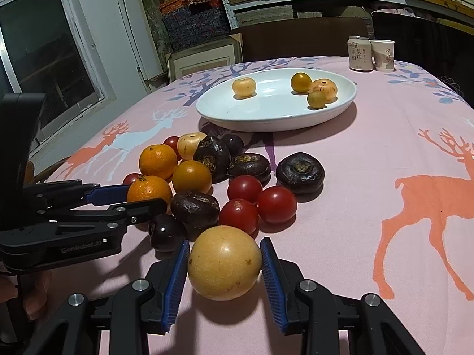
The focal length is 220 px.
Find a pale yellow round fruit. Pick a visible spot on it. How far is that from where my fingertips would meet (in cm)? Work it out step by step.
Where the fingertips would meet: at (227, 248), depth ≈ 12.9 cm
Pale yellow round fruit: at (224, 261), depth ≈ 10.1 cm
Forward = object depth − fingertip depth = 10.1 − 12.9 = -2.8 cm
Right of the fingertips ≈ -0.2 cm
Down from the fingertips ≈ -0.2 cm
Straight-line distance = √(forward² + right² + down²) = √((-2.8)² + (-0.2)² + (-0.2)²) = 2.8 cm
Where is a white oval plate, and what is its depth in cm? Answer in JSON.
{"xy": [274, 110], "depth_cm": 32.1}
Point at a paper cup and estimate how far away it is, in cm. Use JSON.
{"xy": [383, 48], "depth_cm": 36.2}
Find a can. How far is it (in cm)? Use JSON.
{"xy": [359, 44], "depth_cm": 38.6}
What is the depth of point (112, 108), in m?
1.35
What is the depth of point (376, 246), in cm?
12.8
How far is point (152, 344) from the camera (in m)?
0.12
